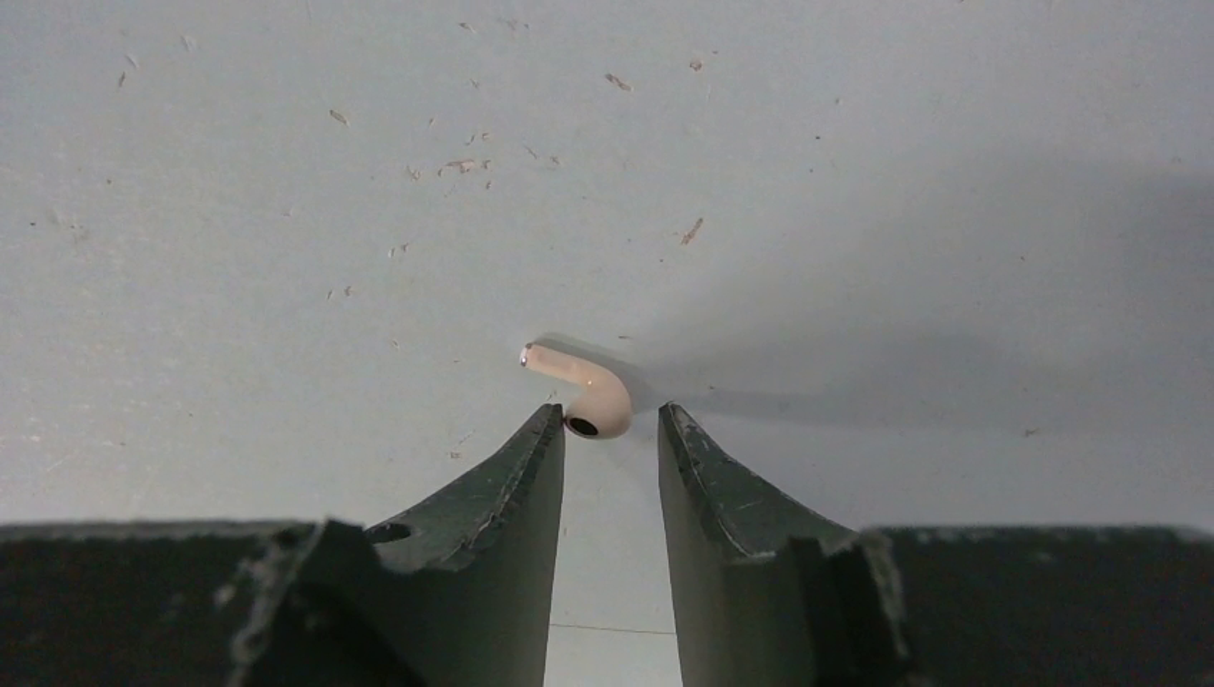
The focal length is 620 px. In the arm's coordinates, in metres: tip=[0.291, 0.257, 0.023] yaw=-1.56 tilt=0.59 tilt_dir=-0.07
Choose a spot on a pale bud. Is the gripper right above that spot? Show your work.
Pale bud: pixel (593, 390)
Where the gripper would land: (608, 406)
Offset right in the image ≈ -0.004 m
Offset up in the image ≈ 0.004 m
Image right, in the arm's axes = (cos(yaw), sin(yaw)) = (cos(-1.56), sin(-1.56)) = (0.011, -1.000)
Image up, in the arm's axes = (-sin(yaw), cos(yaw)) = (1.000, 0.011)
Move = offset right × image right + offset up × image up = -0.004 × (0.011, -1.000) + 0.004 × (1.000, 0.011) = (0.004, 0.004) m
Goal = tip + move = (0.291, 0.257) + (0.004, 0.004) = (0.295, 0.261) m
Length of the move = √(0.004² + 0.004²) = 0.006 m
Lined up (within 0.02 m)? 0.006 < 0.02, so yes
